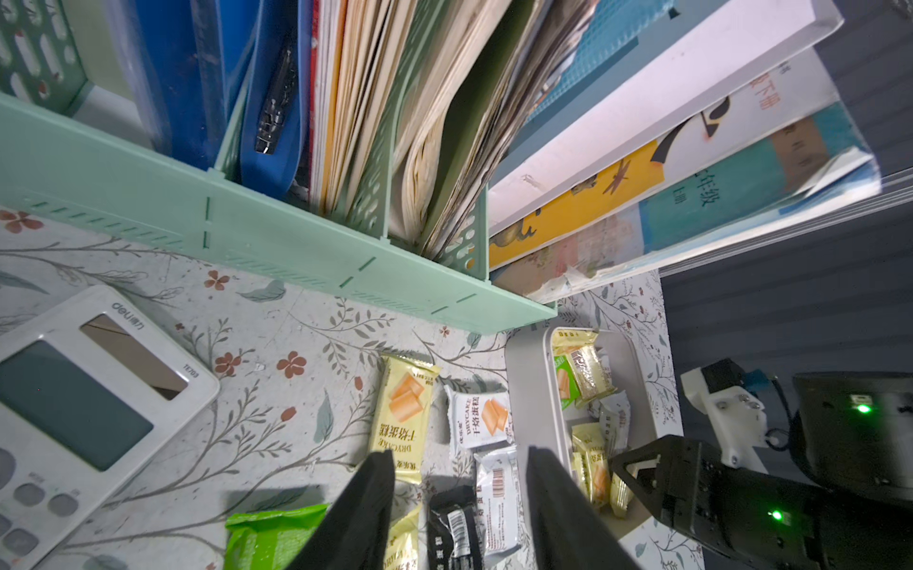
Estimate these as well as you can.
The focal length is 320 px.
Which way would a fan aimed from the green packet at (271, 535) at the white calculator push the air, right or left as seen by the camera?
left
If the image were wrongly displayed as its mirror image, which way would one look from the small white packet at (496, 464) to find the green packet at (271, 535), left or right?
right
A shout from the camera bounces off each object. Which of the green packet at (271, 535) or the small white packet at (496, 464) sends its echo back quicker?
the green packet
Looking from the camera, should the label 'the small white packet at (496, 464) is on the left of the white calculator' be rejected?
yes
